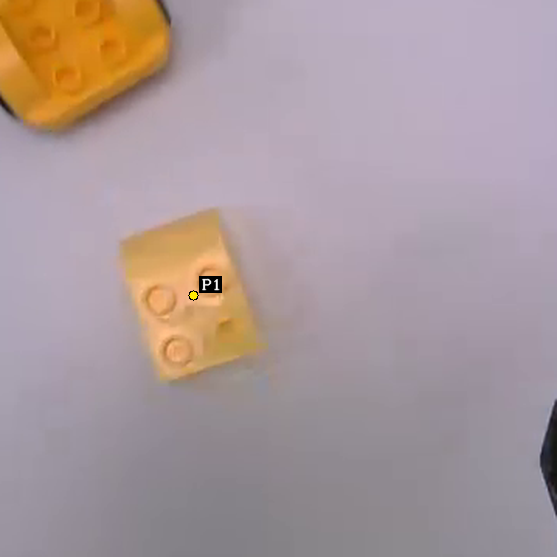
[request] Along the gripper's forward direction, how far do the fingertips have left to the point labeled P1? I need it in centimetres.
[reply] 7.3 cm
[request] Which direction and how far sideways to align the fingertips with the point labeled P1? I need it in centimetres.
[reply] 1.6 cm to the left
